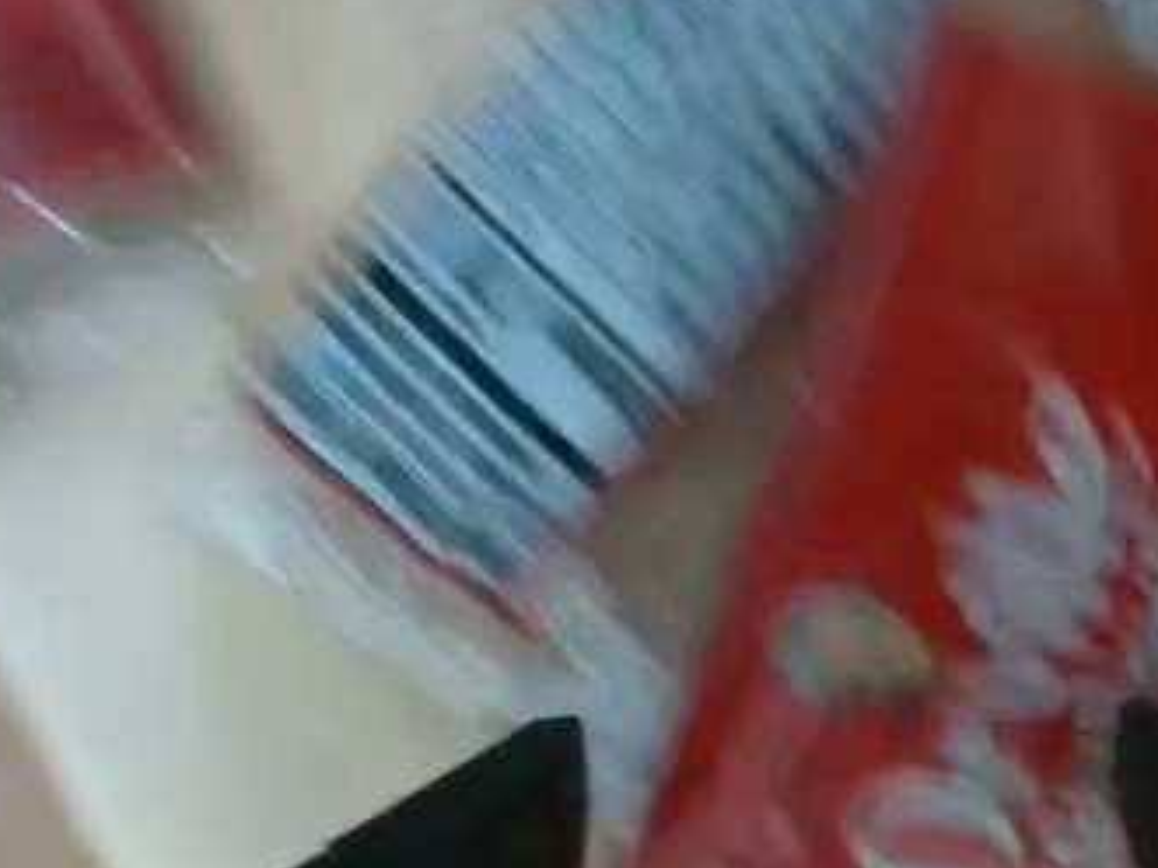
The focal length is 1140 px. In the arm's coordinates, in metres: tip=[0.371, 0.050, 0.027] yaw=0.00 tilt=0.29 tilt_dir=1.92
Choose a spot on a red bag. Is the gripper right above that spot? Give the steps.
Red bag: at (1019, 624)
Where the gripper would land: (853, 695)
Gap right in the image ≈ 0.020 m
Gap up in the image ≈ 0.009 m
Image right, in the arm's axes = (cos(yaw), sin(yaw)) = (cos(0.00), sin(0.00)) = (1.000, 0.000)
Image up, in the arm's axes = (-sin(yaw), cos(yaw)) = (0.000, 1.000)
Move = gap right * image right + gap up * image up = 0.020 * (1.000, 0.000) + 0.009 * (0.000, 1.000) = (0.020, 0.009) m
Target = tip + move = (0.371, 0.050) + (0.020, 0.009) = (0.391, 0.059) m
Distance to move = sqrt(0.020^2 + 0.009^2) = 0.022 m
Lined up (within 0.02 m)? 0.022 >= 0.02, so no
